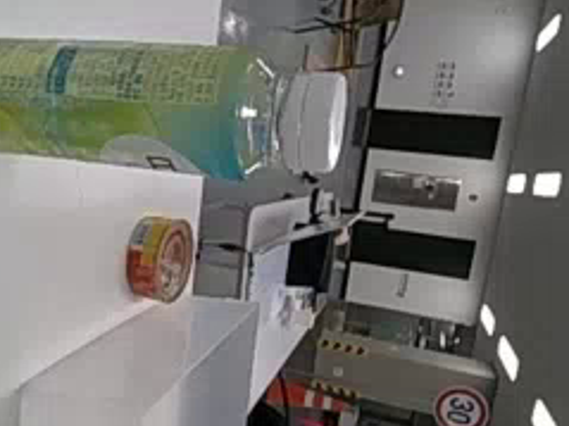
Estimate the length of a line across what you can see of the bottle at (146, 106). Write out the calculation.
Real span: about 5.2 cm
Opposite edges: (139, 166), (154, 43)
Apparent span = sqrt((154 - 139)^2 + (166 - 43)^2) = 124 px
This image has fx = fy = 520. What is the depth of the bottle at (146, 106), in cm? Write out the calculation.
Distance from the camera = focal length * real span / apparent span = 520 * 5.2 / 124 = 21.8 cm
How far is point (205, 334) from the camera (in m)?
0.433
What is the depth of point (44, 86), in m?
0.225
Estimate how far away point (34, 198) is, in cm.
32.0
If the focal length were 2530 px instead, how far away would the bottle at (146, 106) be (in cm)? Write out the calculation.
Distance from the camera = focal length * real span / apparent span = 2530 * 5.2 / 124 = 106.1 cm
